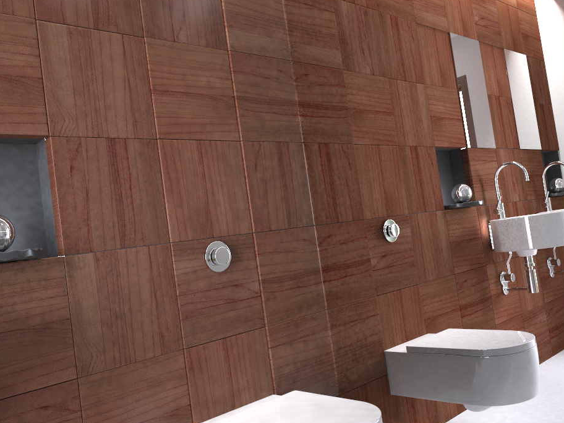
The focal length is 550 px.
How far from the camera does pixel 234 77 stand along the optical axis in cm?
189

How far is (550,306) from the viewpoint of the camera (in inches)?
56.4

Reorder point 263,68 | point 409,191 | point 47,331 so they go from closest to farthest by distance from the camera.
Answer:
point 47,331
point 409,191
point 263,68

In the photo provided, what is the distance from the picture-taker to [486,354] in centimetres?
158

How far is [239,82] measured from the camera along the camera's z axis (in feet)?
6.25

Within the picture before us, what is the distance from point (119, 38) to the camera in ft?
5.36

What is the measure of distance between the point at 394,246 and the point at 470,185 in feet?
1.11

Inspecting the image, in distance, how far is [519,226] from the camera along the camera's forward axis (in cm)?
148

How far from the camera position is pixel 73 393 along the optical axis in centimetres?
142

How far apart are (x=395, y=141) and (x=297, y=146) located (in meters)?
0.42

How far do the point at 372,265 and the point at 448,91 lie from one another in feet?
2.05

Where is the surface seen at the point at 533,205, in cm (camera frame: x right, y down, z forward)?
(67, -2, 145)

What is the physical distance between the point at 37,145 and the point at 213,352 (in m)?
0.79

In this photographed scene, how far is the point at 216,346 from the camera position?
1.71m

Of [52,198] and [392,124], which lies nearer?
[52,198]

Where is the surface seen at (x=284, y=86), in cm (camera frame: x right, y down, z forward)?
(1, -47, 205)

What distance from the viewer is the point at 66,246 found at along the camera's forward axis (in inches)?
57.2

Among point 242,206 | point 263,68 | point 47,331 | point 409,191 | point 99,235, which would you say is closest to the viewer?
point 47,331

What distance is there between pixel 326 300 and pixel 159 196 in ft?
2.48

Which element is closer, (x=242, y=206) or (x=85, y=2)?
(x=85, y=2)

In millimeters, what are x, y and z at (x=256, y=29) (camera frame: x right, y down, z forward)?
(-93, -659, 1992)

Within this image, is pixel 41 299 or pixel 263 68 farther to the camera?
pixel 263 68

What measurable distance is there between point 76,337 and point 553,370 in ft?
4.12
